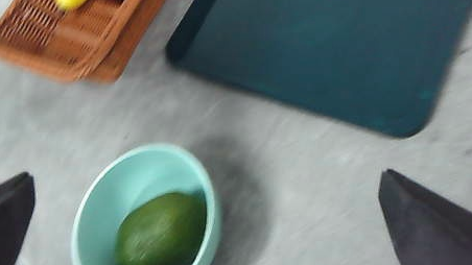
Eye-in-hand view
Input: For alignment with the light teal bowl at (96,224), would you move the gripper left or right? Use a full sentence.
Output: Measured against the claw, the light teal bowl lies left.
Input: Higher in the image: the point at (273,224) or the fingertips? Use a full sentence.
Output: The fingertips are higher in the image.
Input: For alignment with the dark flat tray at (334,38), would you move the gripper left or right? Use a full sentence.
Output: Measured against the claw, the dark flat tray lies right.
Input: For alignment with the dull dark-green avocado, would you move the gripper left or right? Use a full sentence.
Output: Measured against the claw, the dull dark-green avocado lies left.
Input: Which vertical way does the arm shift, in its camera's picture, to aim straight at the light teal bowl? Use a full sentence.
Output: From the wrist cam's viewpoint, getting the tool on the light teal bowl means going down.
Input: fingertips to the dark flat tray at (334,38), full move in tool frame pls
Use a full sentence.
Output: The TCP reaches the dark flat tray at (334,38) after a tool-frame translation of 0.115 m to the right, 0.052 m down and 0.301 m forward.
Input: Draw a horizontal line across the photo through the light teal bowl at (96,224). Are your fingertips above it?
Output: Yes.
